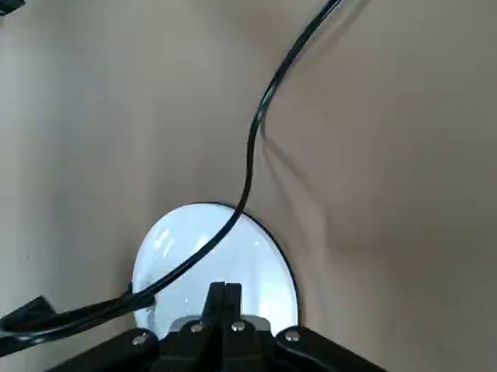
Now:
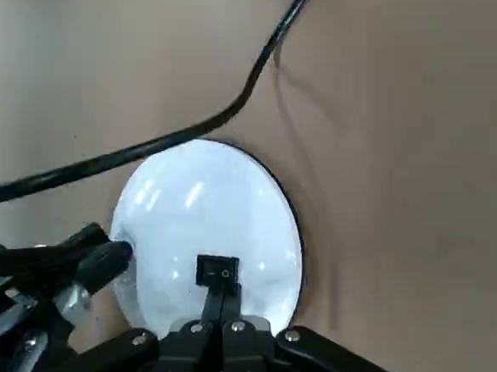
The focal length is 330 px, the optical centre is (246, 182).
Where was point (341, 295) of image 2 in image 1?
[328, 326]
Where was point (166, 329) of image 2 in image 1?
hidden
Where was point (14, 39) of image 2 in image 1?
[43, 105]
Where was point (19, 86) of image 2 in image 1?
[48, 145]
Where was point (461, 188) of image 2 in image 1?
[421, 232]
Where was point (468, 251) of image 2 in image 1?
[430, 286]
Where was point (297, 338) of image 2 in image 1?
on the gripper
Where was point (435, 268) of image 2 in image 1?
[404, 301]
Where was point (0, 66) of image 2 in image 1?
[32, 128]
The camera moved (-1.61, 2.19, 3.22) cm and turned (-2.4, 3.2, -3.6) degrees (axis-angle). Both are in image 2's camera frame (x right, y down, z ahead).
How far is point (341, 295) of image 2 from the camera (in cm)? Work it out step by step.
In image 1: (328, 326)
Lens distortion: small
Corrected for the turn = (328, 326) rotated by (2.4, -3.2, 3.6) degrees = (299, 312)
Shift in x = 299 - 341 = -42 px
Pixels from centre = 299 - 246 = 53 px
Depth = (focal length · move right - pixels from centre · move ahead) / shift = (330 · (-1.61) - 53 · 3.22) / (-42) = (-531.3 - 170.66) / (-42) = -701.96 / (-42) = 16.7 cm
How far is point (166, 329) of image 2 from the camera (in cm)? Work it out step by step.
In image 1: hidden, so can't triangulate
Estimated depth ≈ 20.6 cm
